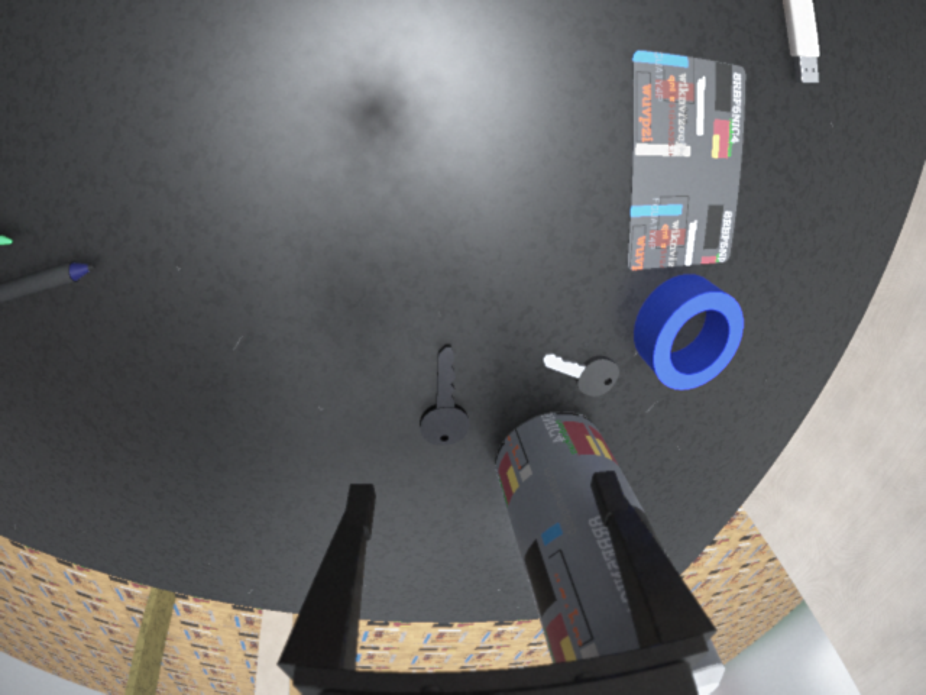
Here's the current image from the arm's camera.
Q1. Shift needed to aim at the can, excluding any forward motion? (Unit: mm) Write numbers in words.
A1. right thirty millimetres, then down sixteen millimetres

Q2. What is the remaining forward travel for the fingers to reach the card? (Unit: mm) Write numbers in words.
A2. sixty-two millimetres

Q3. How far is the can from where the picture was taken? (Unit: mm) Write numbers in words.
A3. one hundred forty-five millimetres

Q4. so is the roll of tape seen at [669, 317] left of the tool tip or what
True or false?
A4. false

Q5. Approach-axis distance from fingertips to the plug, please. (Unit: mm) Write numbers in words.
A5. sixty-one millimetres

Q6. Check: the card lies to the left of the end effector? True or false?
A6. false

Q7. How far does the hand have to reach forward to get level with the key seen at [586, 372]? (Unit: mm) Write numbers in words.
A7. fifty-six millimetres

Q8. Would moving the gripper 80 millimetres in its pointing direction leave it still before the key seen at [444, 409]? True or false?
A8. false

